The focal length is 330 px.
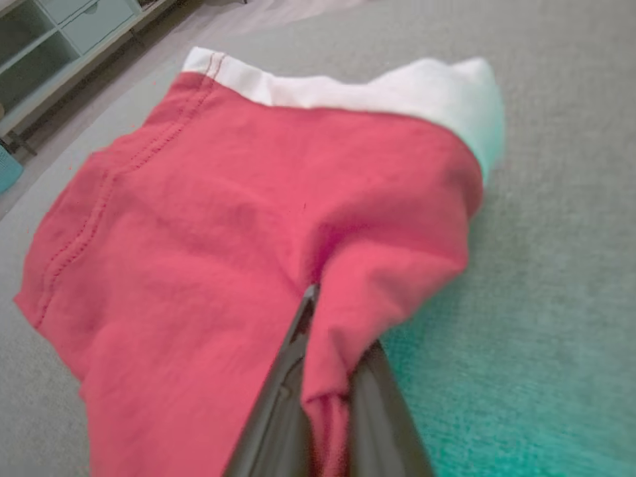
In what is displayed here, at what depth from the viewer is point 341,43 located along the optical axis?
254 millimetres

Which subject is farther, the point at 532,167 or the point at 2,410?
the point at 2,410

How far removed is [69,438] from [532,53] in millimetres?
297

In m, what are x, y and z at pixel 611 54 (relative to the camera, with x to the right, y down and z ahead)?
(0.132, -0.083, 0.144)

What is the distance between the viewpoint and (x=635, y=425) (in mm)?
74

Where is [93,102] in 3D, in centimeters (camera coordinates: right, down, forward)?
(-121.4, -73.6, 182.5)

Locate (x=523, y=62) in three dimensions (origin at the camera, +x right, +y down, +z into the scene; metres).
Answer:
(0.101, -0.086, 0.161)

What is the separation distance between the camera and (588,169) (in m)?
0.12

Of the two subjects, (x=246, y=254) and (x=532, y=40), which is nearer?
(x=246, y=254)

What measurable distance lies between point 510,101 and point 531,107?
0.01 metres

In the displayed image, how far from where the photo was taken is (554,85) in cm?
14.4

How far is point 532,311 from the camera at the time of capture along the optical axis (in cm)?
9.7

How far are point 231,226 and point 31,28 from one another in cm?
230.6

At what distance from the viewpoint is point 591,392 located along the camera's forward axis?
8.1 centimetres

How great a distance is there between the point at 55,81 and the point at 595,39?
224.1 cm

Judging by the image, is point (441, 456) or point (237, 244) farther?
point (237, 244)

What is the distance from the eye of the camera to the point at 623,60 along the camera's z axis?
5.48 inches

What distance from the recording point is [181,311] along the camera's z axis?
0.10 m

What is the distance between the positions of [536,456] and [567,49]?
7.04 inches

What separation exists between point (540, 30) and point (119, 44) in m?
2.49

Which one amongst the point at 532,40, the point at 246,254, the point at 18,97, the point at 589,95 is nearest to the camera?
the point at 246,254

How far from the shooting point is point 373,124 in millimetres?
121

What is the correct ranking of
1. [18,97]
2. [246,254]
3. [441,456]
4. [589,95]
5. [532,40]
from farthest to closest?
[18,97] → [532,40] → [589,95] → [246,254] → [441,456]
